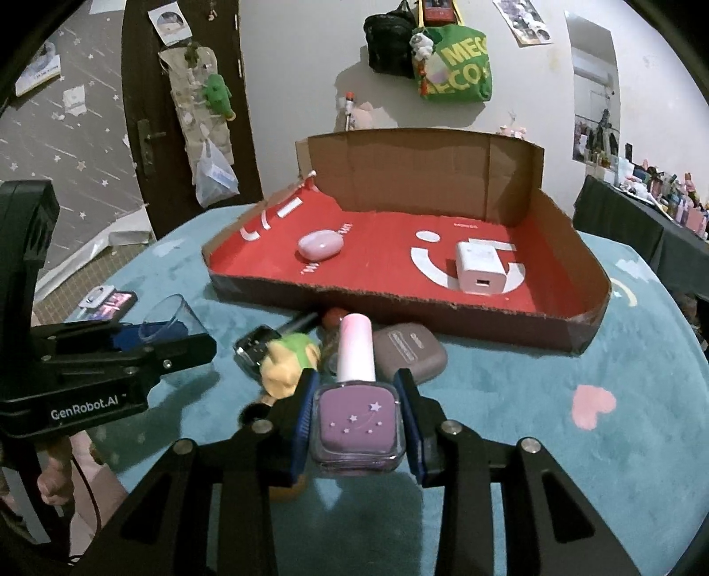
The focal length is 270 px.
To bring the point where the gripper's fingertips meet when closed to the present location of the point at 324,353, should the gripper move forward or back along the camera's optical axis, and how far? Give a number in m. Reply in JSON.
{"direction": "forward", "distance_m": 0.054}

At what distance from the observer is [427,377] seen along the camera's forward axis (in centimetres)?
17.1

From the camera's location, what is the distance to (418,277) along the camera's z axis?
270mm

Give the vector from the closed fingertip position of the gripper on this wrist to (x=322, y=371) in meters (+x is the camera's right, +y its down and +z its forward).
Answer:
(-0.024, 0.008, 0.055)

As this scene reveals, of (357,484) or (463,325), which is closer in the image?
(357,484)

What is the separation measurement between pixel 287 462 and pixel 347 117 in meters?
1.36

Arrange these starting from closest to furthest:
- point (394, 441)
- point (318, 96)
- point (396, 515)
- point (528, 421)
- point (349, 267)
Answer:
point (394, 441)
point (396, 515)
point (528, 421)
point (349, 267)
point (318, 96)

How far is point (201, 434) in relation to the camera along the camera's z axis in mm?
152

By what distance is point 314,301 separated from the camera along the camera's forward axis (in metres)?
0.22

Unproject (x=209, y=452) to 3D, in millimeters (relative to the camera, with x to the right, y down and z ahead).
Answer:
(-44, 44, 65)

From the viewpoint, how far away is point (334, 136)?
0.37m

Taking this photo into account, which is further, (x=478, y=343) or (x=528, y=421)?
(x=478, y=343)

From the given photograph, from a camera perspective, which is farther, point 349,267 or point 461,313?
point 349,267

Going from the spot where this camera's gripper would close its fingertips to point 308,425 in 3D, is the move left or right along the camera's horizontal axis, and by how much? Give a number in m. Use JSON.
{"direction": "left", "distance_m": 0.018}

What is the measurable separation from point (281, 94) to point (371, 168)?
50.60 inches

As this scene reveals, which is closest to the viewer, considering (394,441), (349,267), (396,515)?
(394,441)

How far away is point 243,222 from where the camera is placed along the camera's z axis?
0.29 m

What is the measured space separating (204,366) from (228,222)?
0.39 meters

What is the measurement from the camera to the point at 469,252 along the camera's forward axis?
0.835ft

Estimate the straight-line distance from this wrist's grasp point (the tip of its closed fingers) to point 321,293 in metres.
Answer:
0.10

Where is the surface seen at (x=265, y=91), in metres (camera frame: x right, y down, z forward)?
(-0.514, -1.229, 1.121)

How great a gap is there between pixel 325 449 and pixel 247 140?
1.71 m

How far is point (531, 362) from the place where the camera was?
177mm

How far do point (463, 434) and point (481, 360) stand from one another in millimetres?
132

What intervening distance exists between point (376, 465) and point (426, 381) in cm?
10.5

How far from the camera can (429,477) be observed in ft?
0.21

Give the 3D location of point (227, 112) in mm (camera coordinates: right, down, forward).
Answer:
(-650, -992, 1002)
